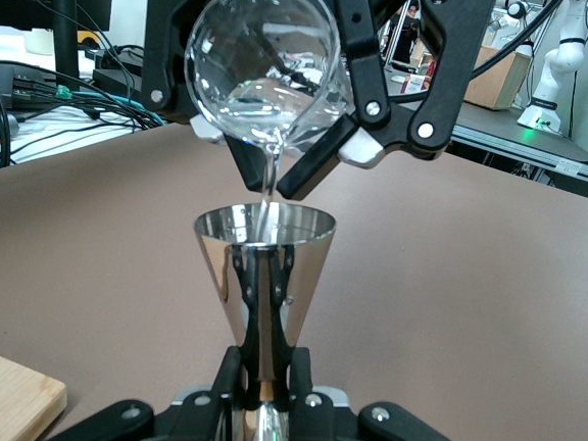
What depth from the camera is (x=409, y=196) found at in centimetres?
71.7

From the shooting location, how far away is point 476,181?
3.015ft

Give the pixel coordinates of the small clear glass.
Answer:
[270, 68]

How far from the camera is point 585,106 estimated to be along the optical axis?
2060 millimetres

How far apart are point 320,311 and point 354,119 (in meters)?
0.239

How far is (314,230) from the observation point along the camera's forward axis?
0.484 ft

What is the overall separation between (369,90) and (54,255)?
324 millimetres

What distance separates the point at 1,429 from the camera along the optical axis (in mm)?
203

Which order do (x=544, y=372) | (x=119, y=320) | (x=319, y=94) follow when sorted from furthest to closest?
(x=544, y=372)
(x=119, y=320)
(x=319, y=94)

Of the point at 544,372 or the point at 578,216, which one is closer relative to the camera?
the point at 544,372

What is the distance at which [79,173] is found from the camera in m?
0.507

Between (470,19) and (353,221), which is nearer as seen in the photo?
(470,19)

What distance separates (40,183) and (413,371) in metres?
0.453

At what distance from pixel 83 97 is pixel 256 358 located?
0.716 metres

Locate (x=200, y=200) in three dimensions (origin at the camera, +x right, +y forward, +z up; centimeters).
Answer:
(-12.2, 51.5, 2.6)

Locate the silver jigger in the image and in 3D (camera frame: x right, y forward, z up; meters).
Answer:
[264, 262], at (-0.008, 0.115, -0.012)

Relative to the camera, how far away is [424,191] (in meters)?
0.761

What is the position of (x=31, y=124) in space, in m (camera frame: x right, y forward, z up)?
(-0.416, 0.619, 0.153)

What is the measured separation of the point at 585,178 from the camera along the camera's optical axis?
1.571 m
